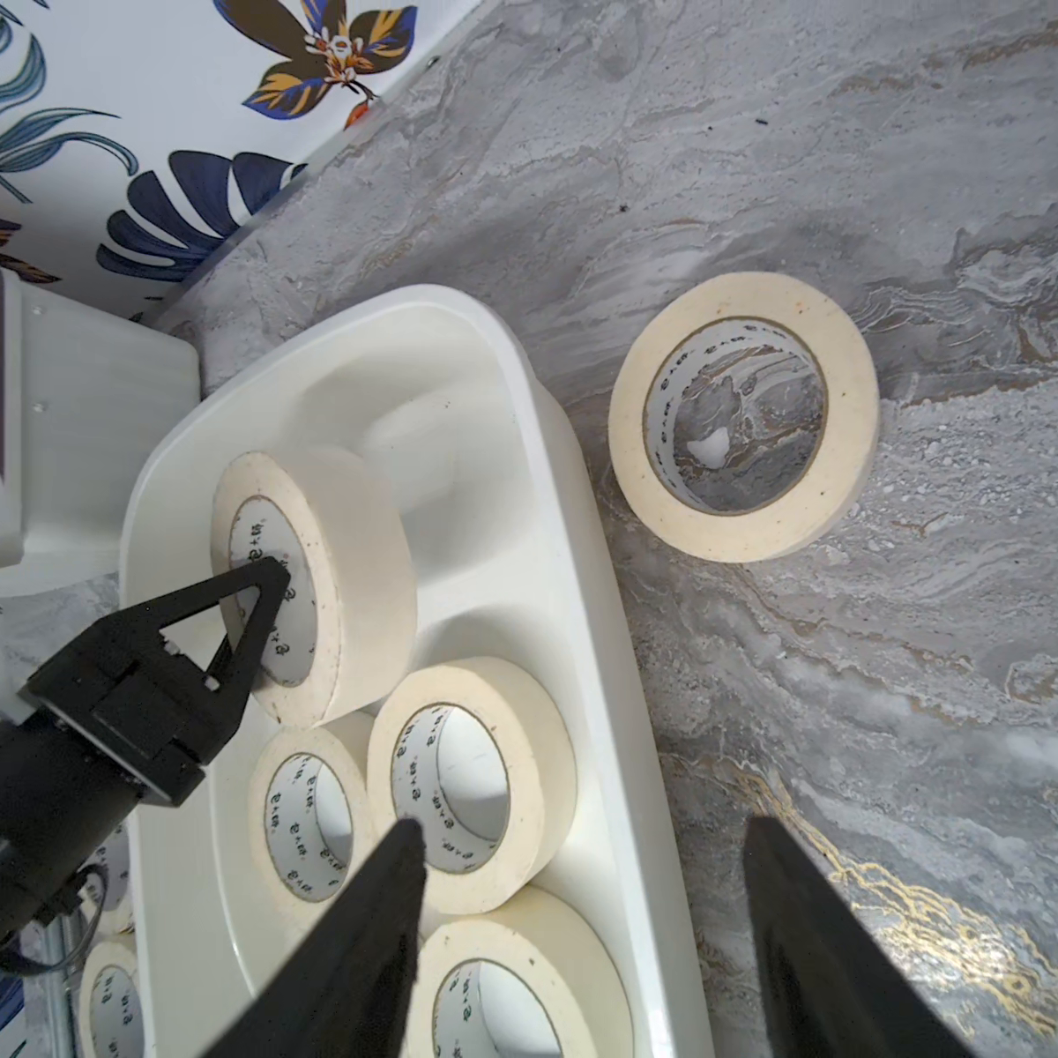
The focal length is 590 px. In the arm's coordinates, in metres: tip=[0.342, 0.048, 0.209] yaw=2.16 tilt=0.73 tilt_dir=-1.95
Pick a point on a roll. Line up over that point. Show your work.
Roll: at (742, 426)
Spot straight below the gripper: (790, 687)
Offset right in the picture ≈ -0.018 m
Offset up in the picture ≈ 0.115 m
Picture right, in the arm's axes = (cos(yaw), sin(yaw)) = (cos(2.16), sin(2.16)) = (-0.556, 0.831)
Picture up, in the arm's axes = (-sin(yaw), cos(yaw)) = (-0.831, -0.556)
Move = offset right × picture right + offset up × picture up = -0.018 × (-0.556, 0.831) + 0.115 × (-0.831, -0.556) = (-0.086, -0.079) m
Target = tip + move = (0.342, 0.048) + (-0.086, -0.079) = (0.256, -0.031) m
Length of the move = √((-0.086)² + (-0.079)²) = 0.117 m
Lined up to begin with (within 0.02 m)? 0.117 ≥ 0.02, so no
